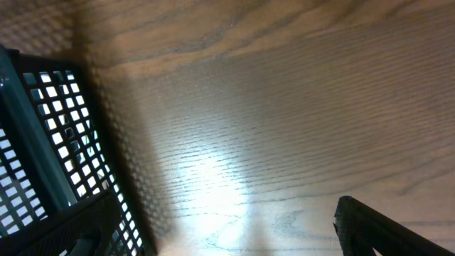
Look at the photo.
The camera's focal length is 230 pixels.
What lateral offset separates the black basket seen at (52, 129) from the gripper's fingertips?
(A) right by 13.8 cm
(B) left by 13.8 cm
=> (B) left by 13.8 cm
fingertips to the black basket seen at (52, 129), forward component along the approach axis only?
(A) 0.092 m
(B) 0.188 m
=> (A) 0.092 m
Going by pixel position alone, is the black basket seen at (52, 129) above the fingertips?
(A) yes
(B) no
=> (A) yes
